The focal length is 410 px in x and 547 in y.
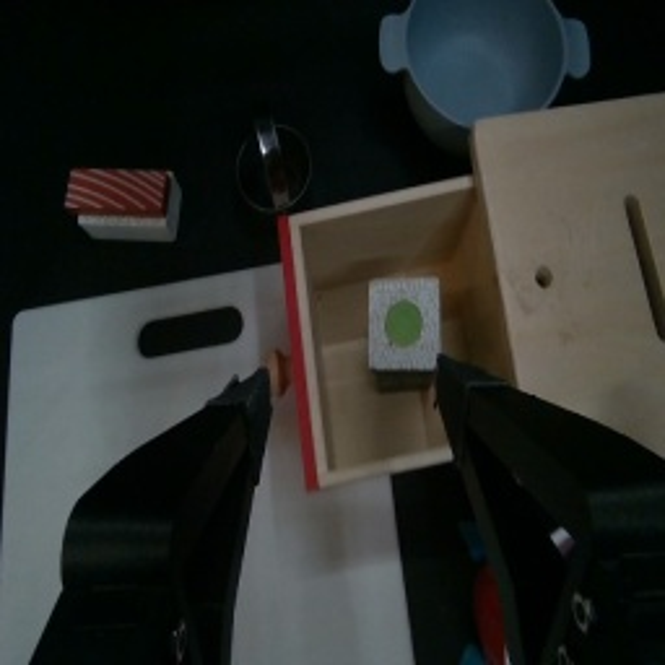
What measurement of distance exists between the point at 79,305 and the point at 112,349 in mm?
39

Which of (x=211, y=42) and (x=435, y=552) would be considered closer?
(x=435, y=552)

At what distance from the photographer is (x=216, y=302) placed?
12.08 inches

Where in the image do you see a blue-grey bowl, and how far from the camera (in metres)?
(487, 58), 0.345 metres

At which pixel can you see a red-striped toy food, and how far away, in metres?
[123,198], 0.297 metres

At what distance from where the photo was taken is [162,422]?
0.291 meters

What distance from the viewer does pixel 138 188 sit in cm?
29.9

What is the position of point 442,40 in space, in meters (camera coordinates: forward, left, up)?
(0.346, -0.092, 0.188)

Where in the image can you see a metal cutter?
(274,162)

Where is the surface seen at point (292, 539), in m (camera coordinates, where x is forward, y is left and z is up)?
(0.277, 0.029, -0.105)

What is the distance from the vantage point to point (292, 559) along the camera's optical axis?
0.900 feet

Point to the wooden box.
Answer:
(559, 209)

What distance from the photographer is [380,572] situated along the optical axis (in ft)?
0.895

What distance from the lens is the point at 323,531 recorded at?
0.913ft

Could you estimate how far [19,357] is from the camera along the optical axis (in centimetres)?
29.6

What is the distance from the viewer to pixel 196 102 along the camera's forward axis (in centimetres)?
33.8

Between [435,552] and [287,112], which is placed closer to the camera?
[435,552]

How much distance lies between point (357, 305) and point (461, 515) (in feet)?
0.440

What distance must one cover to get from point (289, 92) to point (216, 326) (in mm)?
161

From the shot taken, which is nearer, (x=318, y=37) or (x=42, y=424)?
(x=42, y=424)

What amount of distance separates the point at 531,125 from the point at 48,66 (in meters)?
0.382
